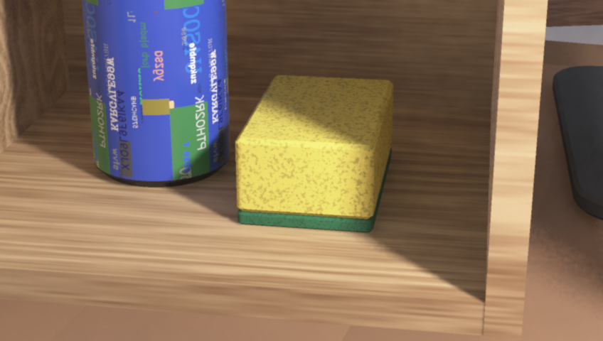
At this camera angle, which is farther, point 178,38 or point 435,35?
point 435,35

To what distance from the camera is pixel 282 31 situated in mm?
651

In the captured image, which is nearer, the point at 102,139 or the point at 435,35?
the point at 102,139

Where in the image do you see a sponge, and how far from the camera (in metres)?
(316,154), 0.492 metres

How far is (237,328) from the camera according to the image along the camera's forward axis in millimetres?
457

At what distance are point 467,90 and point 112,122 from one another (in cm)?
20.9

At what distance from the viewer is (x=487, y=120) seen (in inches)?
24.89

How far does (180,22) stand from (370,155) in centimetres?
10.6

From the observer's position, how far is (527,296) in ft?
1.575

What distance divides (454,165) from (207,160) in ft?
0.396

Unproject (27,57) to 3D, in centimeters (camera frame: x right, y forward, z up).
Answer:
(-14.4, 61.8, 6.0)

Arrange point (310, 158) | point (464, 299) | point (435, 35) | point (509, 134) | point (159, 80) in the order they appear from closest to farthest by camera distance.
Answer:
point (509, 134) < point (464, 299) < point (310, 158) < point (159, 80) < point (435, 35)

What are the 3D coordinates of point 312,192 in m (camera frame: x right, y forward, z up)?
(0.005, 0.499, -0.010)

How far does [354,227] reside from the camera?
0.502m

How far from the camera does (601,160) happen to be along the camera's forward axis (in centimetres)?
59.0

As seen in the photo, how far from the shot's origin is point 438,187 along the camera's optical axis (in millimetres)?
549

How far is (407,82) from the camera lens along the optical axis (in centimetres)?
65.1

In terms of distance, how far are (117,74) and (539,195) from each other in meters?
0.212
